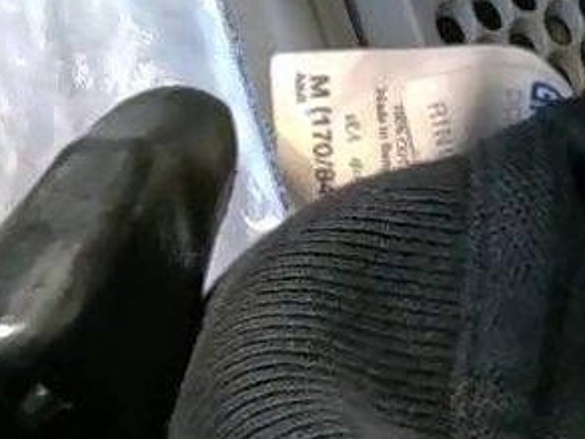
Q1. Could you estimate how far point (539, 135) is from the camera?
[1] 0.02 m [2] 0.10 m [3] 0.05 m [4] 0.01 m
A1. [2]

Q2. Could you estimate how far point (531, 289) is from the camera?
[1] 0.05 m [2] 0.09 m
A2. [2]

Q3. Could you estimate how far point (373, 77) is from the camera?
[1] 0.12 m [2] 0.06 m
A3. [1]

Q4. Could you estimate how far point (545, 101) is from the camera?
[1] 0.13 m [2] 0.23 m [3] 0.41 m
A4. [1]

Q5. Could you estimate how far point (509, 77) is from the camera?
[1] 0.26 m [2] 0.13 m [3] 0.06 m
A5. [2]

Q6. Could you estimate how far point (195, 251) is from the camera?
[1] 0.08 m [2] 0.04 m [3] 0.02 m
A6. [1]

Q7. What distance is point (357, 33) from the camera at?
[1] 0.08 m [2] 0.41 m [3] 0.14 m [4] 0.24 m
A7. [3]

